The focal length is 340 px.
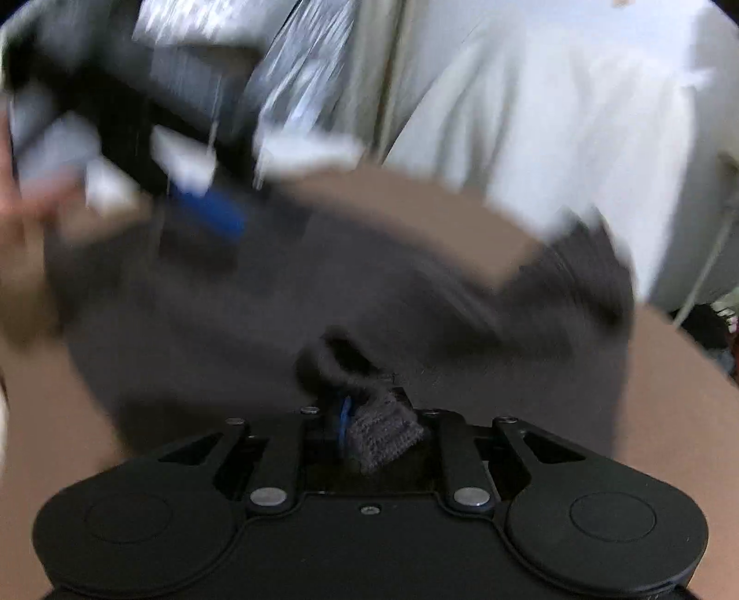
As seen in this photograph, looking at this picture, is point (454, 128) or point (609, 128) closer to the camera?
point (609, 128)

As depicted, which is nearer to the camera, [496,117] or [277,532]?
[277,532]

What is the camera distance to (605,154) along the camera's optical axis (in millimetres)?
530

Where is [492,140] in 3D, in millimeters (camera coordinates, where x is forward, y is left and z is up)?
(660, -282, 435)

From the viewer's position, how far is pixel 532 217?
661mm

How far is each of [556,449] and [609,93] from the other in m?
0.83

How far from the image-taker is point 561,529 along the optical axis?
4.6 centimetres

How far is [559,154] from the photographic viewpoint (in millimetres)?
587

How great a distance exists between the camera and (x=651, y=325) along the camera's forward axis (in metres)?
0.35

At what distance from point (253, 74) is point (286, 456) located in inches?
56.15

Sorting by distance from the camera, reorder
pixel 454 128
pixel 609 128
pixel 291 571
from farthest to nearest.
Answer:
1. pixel 454 128
2. pixel 609 128
3. pixel 291 571

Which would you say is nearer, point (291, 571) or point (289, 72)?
point (291, 571)

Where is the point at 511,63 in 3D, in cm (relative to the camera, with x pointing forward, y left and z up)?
(56.7, -33.2, 62.1)

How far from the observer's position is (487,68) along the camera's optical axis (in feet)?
2.01

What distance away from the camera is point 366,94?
1.15 m

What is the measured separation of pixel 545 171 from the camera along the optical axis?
614 mm

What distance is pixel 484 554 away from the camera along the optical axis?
0.146 ft

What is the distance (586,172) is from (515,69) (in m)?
0.29

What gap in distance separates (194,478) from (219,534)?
1.8 cm

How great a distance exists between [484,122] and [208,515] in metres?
0.86

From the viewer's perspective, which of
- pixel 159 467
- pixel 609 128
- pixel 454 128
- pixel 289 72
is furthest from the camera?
pixel 289 72

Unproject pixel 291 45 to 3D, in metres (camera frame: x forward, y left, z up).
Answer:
(0.965, 0.303, 1.105)

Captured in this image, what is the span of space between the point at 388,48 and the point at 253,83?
564 millimetres
